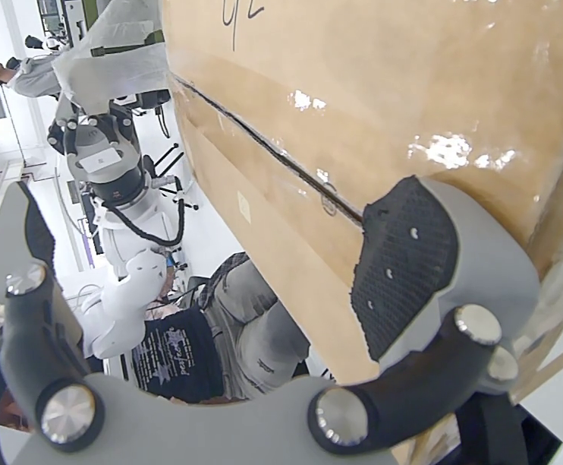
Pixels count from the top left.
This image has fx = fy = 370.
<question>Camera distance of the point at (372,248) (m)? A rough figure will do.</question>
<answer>about 0.10 m</answer>
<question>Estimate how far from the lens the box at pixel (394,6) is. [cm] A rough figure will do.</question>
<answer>about 9 cm</answer>
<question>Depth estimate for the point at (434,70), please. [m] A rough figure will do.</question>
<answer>about 0.09 m</answer>
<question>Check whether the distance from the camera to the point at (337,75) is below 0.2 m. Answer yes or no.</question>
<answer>yes</answer>
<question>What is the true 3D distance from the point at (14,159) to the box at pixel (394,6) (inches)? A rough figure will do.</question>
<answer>about 282 in</answer>
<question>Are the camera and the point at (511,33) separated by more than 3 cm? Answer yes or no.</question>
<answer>yes</answer>
